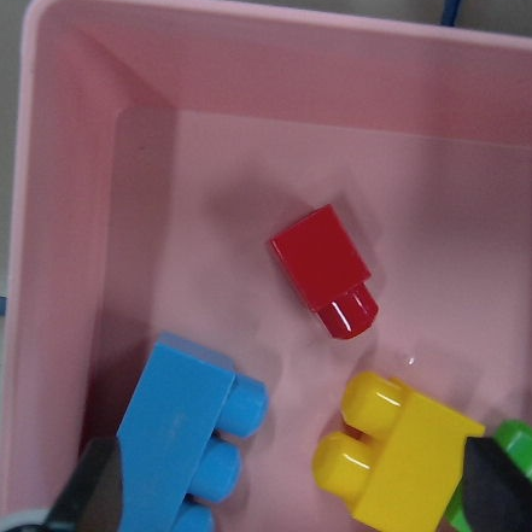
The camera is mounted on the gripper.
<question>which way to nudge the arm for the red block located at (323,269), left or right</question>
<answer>Right, I think.</answer>
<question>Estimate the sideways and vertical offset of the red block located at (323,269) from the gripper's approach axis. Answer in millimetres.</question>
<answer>It's 21 millimetres to the right and 33 millimetres up.</answer>
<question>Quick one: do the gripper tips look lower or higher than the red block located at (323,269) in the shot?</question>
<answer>The gripper tips are lower in the shot.</answer>
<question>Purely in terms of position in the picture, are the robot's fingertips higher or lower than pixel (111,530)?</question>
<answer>In the picture, the robot's fingertips appear higher than pixel (111,530).</answer>
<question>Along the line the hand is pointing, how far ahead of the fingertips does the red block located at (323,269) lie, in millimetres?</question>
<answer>That'd be 116 millimetres.</answer>
